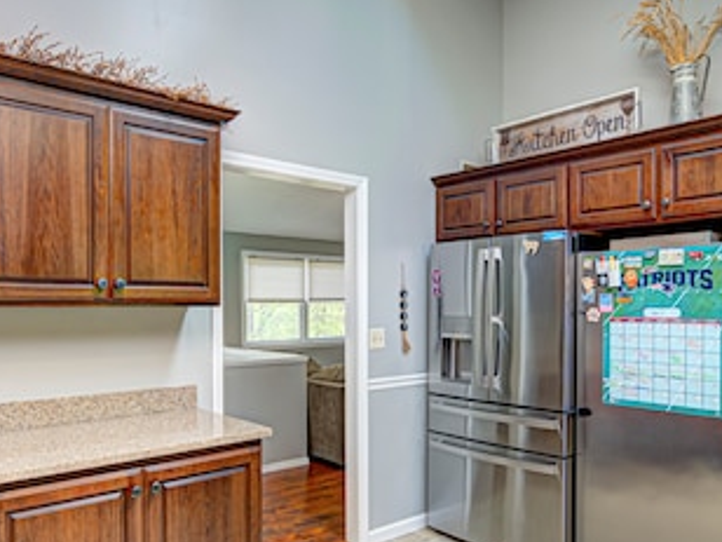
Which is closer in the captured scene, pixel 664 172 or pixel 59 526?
pixel 59 526

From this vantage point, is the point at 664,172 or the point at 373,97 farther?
the point at 373,97

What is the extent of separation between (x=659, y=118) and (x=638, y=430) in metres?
1.74

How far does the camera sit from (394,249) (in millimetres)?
3741

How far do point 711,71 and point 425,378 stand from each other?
7.38ft

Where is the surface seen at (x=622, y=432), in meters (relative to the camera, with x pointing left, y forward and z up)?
(-1.21, 2.94, -0.76)

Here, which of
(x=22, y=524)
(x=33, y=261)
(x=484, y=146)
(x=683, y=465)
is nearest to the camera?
(x=22, y=524)

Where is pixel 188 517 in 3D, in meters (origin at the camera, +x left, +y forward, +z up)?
(0.59, 2.12, -0.84)

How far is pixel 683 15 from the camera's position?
350cm

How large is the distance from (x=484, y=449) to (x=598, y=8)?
2654mm

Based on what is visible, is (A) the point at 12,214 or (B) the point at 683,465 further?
(B) the point at 683,465

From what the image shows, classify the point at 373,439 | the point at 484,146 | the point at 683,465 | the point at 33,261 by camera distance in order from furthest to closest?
the point at 484,146 > the point at 373,439 > the point at 683,465 > the point at 33,261

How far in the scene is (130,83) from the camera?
7.60 ft

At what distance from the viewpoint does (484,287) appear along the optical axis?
342 centimetres

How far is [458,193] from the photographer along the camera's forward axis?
12.7 feet

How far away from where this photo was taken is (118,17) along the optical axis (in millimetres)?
2690

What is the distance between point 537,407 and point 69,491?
2180mm

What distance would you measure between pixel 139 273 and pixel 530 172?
214 centimetres

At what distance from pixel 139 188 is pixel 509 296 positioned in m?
1.88

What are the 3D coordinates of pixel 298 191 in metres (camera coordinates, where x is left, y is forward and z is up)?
(0.56, 5.79, 0.70)

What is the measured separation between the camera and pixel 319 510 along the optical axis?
405 centimetres

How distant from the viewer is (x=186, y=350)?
2.83 meters

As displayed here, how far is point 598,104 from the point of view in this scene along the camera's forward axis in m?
3.65
